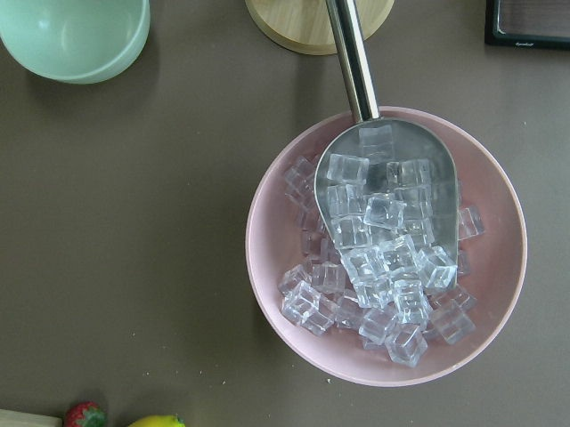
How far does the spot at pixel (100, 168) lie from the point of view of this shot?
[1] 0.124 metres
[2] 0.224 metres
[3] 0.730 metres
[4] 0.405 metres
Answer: 4
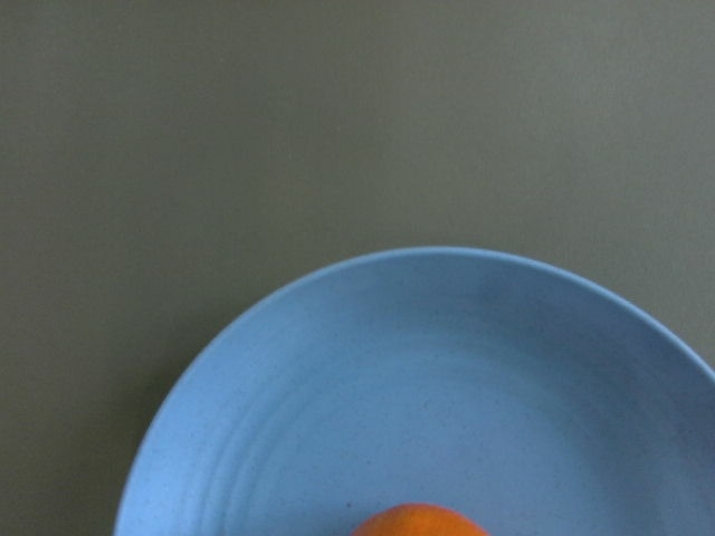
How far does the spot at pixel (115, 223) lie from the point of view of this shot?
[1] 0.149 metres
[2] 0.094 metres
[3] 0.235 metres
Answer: 3
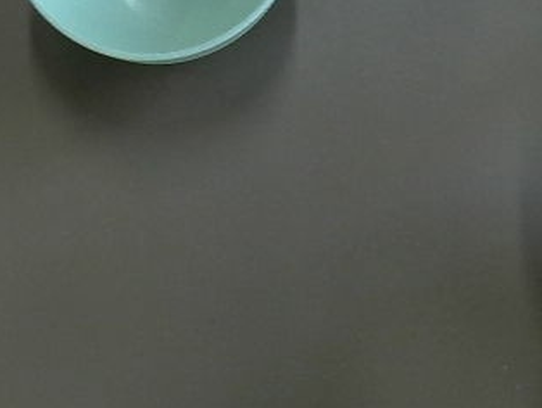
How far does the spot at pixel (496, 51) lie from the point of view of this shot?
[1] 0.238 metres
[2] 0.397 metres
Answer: 2
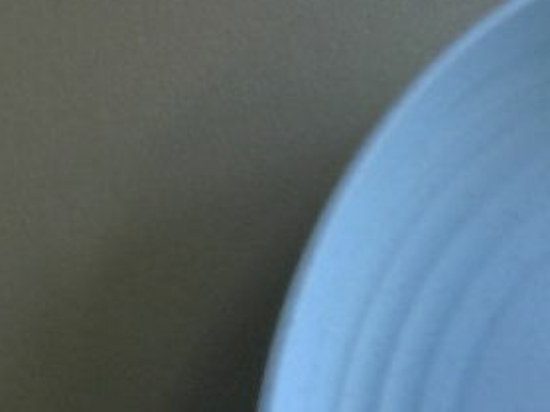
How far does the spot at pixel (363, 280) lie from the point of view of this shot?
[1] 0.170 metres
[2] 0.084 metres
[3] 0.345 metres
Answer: 1
